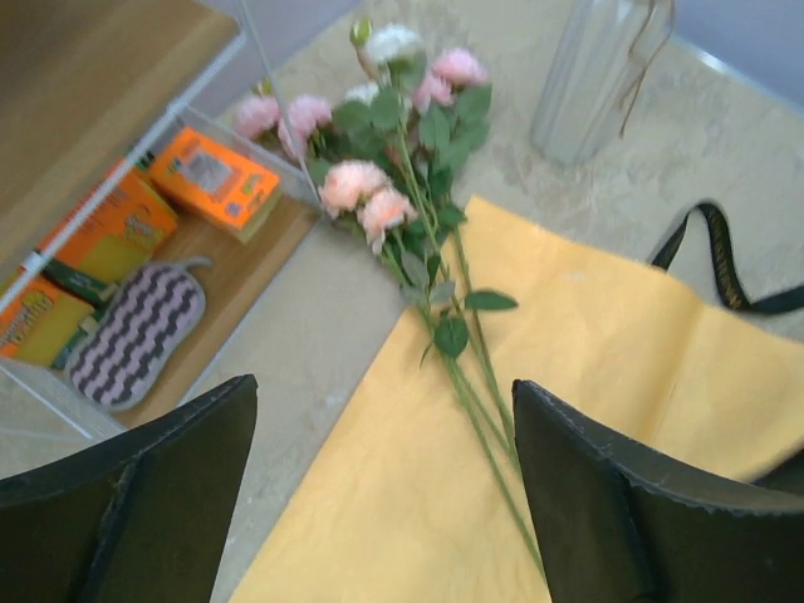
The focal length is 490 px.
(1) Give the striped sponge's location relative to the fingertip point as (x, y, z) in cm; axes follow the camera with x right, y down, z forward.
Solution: (-24.6, -1.9, 33.7)
